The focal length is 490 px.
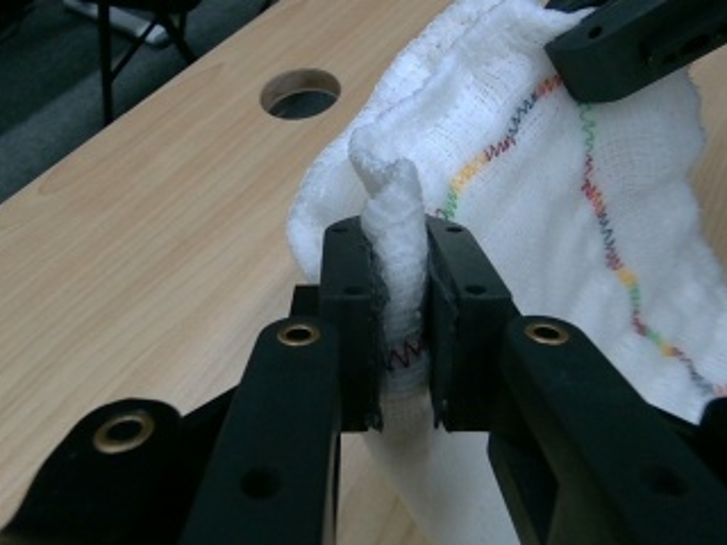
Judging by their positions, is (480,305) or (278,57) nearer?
(480,305)

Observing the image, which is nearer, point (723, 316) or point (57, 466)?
point (57, 466)

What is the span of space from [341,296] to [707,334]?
16.6cm

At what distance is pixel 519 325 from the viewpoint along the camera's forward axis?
74 mm

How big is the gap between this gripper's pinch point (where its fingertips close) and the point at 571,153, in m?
0.061

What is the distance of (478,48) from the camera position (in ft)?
0.380

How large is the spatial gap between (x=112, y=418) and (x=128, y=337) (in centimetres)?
17.0

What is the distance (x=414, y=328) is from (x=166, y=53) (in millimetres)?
1682

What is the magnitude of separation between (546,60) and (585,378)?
8.5 centimetres

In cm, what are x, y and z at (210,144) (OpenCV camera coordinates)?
(-8.8, -7.4, 28.2)

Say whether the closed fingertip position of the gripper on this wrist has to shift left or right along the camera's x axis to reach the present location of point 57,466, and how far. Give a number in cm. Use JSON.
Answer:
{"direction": "left", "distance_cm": 3.7}

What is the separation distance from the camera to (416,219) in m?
0.093

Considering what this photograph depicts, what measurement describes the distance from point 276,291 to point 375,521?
104 millimetres

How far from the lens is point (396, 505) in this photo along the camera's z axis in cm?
17.0

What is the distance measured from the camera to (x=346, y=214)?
0.349ft

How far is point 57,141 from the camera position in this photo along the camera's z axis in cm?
134.0

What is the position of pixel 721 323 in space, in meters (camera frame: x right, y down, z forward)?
(0.133, 0.019, 0.183)

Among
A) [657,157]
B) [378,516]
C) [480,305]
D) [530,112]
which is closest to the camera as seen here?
[480,305]

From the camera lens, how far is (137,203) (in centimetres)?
26.0

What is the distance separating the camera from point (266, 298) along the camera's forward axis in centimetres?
22.1

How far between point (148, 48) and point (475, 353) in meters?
1.751

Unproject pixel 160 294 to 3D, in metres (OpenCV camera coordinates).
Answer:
(-0.094, 0.010, 0.226)

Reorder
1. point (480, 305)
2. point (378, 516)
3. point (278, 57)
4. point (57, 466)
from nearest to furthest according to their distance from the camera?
point (57, 466) → point (480, 305) → point (378, 516) → point (278, 57)

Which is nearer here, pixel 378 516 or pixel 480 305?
pixel 480 305

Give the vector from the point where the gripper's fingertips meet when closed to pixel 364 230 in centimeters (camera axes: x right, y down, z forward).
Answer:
(-0.4, -0.4, -1.2)

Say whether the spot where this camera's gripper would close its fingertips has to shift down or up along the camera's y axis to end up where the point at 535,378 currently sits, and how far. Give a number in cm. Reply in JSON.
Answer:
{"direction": "down", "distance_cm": 1.8}

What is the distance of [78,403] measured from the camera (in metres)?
0.199
